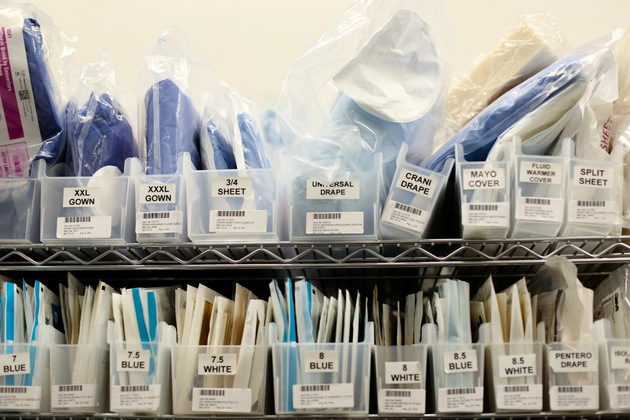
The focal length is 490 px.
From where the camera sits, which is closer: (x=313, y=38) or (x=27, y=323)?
(x=27, y=323)

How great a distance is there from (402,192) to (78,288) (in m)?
0.69

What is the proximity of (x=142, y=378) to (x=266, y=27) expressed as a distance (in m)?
1.19

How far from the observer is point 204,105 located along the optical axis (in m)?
1.10

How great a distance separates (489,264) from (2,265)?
0.96 metres

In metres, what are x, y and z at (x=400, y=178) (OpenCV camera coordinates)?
(0.16, -0.06, 0.90)

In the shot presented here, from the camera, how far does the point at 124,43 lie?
1.63 m

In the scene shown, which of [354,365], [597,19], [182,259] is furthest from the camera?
[597,19]

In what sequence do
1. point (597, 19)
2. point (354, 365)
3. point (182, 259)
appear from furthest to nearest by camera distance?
point (597, 19) > point (182, 259) > point (354, 365)

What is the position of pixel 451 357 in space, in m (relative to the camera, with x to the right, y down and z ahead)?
(0.24, 0.26, 0.85)

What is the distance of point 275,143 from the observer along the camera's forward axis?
127cm

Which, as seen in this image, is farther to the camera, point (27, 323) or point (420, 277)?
point (420, 277)

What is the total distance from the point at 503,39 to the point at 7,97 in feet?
3.49

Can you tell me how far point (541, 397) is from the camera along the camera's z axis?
0.83 metres

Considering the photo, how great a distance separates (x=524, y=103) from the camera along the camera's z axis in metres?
0.92

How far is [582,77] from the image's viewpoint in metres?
0.88

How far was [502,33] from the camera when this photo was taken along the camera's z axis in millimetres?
1164

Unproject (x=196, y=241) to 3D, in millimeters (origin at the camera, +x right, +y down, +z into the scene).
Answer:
(-226, 60, 928)

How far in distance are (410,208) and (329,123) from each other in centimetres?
25

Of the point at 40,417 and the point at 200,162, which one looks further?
the point at 200,162

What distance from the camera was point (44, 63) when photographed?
3.26ft

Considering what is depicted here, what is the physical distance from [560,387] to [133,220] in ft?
2.75

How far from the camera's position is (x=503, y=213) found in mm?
867
